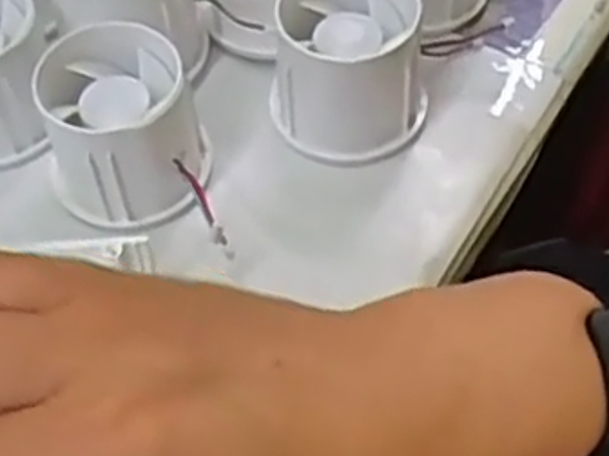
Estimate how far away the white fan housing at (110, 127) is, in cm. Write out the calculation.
Opposite edges: (89, 26), (149, 227)
True size ≈ 7.4 cm
Size in pixels = √((149 − 89)² + (227 − 26)²) = 210 px
Focal length ≈ 1060 px
Depth = focal length × true size ÷ size in pixels = 1060 × 7.4 ÷ 210 = 37.4 cm
